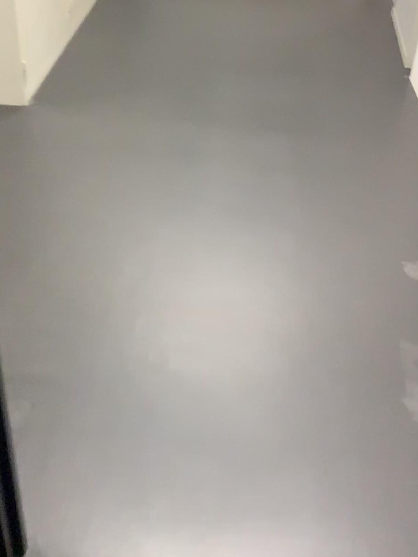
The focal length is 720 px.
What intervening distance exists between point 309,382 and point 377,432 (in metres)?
0.23

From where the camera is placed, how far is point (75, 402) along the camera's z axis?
1.89 metres

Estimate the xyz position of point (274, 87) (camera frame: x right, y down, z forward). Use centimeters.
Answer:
(34, -97, 369)

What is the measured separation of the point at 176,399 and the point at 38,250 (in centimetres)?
83

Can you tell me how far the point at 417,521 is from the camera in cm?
166

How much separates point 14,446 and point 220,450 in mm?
506

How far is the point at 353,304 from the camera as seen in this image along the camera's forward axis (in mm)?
2302

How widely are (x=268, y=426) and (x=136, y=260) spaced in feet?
2.66

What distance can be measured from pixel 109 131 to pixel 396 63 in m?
1.78

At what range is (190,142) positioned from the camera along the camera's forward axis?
10.3 ft

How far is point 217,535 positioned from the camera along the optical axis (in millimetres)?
1602

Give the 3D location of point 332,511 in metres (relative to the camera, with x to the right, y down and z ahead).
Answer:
(0.28, 0.53, 1.67)

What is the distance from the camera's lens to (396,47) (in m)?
4.12

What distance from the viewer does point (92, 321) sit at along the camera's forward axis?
2.16 meters

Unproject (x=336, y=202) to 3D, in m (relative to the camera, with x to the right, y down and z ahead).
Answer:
(0.49, -0.29, 2.81)

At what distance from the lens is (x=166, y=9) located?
184 inches

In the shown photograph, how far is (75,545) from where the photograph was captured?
1.56m

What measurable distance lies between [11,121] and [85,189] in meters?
0.74

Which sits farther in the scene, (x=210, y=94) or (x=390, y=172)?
(x=210, y=94)
